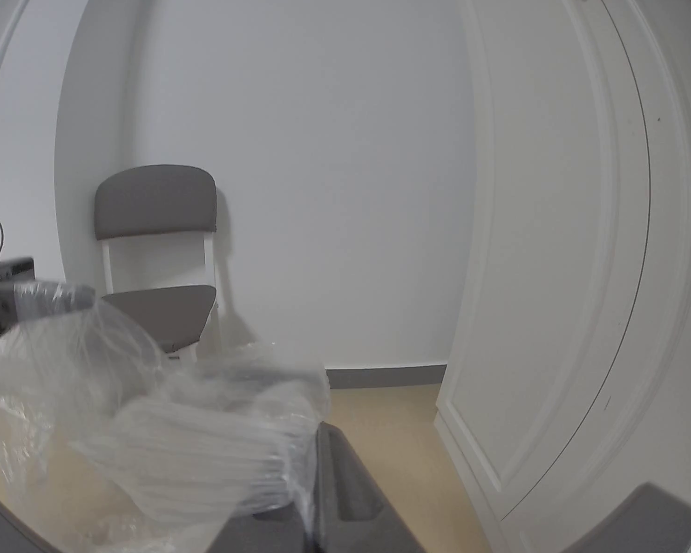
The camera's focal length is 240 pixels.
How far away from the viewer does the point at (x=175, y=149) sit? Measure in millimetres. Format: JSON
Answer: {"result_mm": 605}
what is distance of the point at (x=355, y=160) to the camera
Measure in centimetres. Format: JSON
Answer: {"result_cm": 69.3}
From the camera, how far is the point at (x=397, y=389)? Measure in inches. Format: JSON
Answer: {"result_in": 34.6}
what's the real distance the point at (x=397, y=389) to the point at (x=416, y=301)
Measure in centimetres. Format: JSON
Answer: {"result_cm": 36.1}
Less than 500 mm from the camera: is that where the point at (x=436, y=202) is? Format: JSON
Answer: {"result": false}
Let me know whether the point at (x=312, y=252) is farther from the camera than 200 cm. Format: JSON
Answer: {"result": false}
